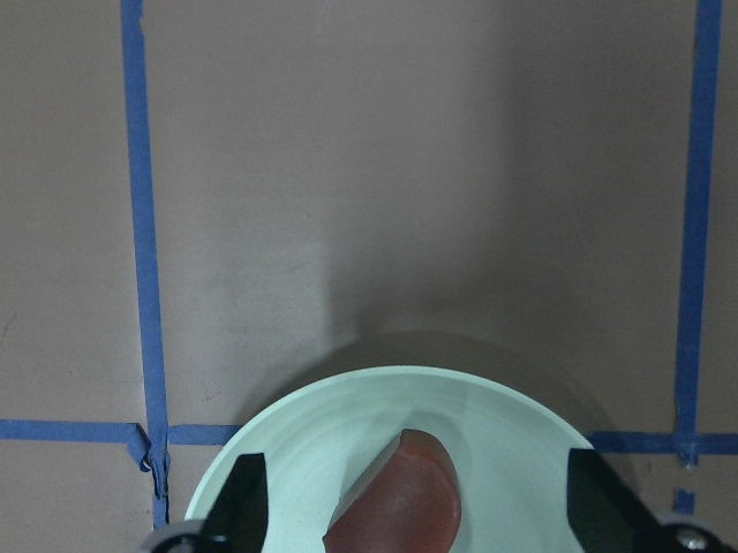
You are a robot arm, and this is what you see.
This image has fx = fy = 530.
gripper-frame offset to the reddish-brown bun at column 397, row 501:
left: 0.1 in; down: 1.3 in; forward: 1.5 in
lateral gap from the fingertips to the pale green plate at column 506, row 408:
right: 1.7 in
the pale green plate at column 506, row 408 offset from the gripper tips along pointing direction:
2.4 in
